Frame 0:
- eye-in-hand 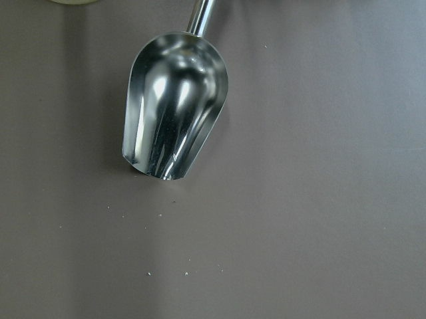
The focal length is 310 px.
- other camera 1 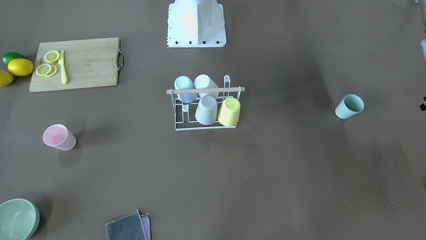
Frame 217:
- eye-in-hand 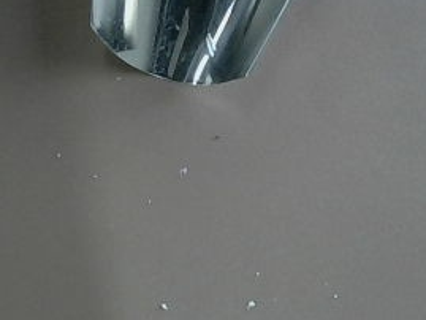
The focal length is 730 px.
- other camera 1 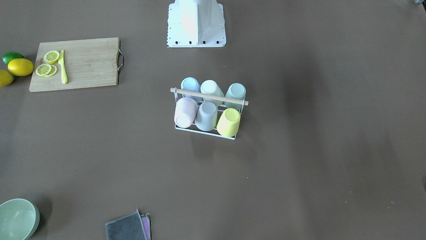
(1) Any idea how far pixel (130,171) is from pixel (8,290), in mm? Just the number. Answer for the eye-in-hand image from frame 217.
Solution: 78
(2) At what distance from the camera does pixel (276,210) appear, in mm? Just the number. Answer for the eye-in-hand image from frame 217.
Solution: 332
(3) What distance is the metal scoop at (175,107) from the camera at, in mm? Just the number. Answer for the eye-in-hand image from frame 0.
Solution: 315
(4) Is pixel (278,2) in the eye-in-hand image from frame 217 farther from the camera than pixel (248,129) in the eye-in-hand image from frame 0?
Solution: No
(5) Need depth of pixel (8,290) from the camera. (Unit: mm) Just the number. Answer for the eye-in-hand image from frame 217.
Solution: 334
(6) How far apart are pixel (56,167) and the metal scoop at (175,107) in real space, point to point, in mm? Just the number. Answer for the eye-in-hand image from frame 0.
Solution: 145
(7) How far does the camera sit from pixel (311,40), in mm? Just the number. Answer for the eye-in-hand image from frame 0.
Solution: 349
